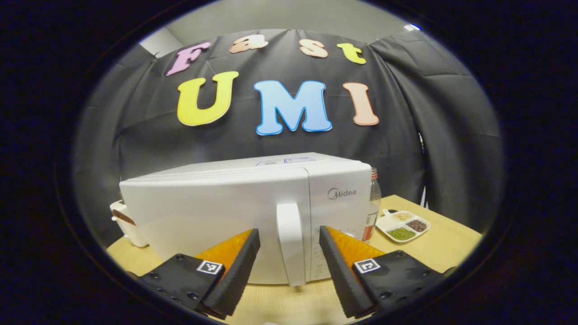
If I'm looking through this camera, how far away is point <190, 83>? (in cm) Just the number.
51.5
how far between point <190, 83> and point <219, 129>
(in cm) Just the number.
39.2
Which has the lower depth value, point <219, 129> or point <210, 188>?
point <210, 188>
